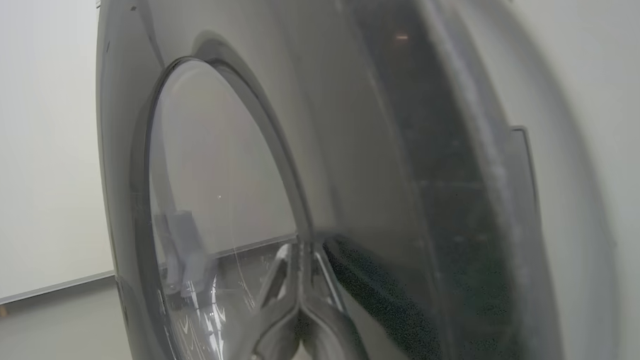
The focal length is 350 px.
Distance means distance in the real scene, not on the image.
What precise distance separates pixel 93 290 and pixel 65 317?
0.510 feet

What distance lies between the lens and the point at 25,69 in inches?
36.48

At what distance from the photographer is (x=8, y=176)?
927 mm

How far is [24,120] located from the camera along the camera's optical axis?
3.075ft

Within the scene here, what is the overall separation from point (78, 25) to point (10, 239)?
25.83 inches

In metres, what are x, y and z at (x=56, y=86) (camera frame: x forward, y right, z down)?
(0.979, -0.766, -0.274)

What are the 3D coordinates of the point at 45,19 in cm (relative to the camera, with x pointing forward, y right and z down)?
(94.1, -76.4, -44.8)

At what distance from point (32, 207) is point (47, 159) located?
0.150 m

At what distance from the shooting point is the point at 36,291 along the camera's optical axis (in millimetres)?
999

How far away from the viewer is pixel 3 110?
0.905 meters

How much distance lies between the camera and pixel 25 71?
0.927 meters

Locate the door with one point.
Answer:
(376,138)

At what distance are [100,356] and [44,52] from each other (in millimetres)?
841

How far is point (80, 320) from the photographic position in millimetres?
909

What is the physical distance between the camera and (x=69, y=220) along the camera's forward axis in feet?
3.400
